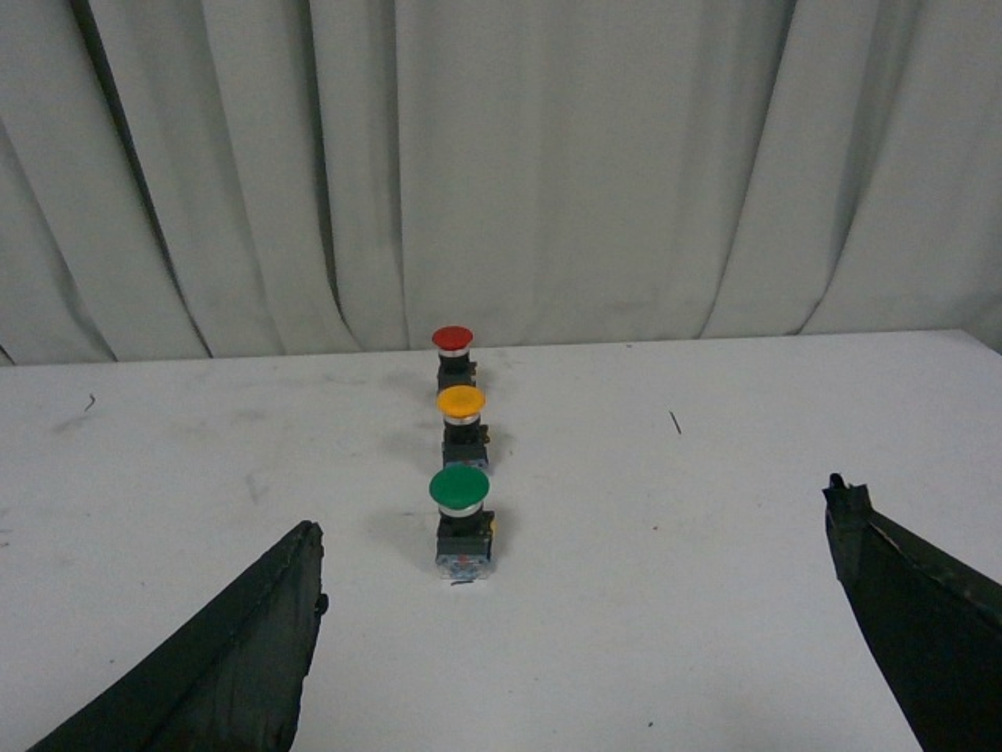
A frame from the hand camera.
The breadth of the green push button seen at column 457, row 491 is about 1.4 inches.
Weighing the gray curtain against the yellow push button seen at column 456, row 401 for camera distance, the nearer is the yellow push button.
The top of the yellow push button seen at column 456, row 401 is 3.1 inches above the table.
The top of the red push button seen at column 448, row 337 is 3.0 inches above the table.
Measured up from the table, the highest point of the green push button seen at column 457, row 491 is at 3.1 inches.
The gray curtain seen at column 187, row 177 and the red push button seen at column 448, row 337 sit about 11.4 inches from each other.
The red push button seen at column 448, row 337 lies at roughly 22.9 inches from the camera.
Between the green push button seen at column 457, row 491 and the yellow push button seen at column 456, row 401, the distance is 4.2 inches.
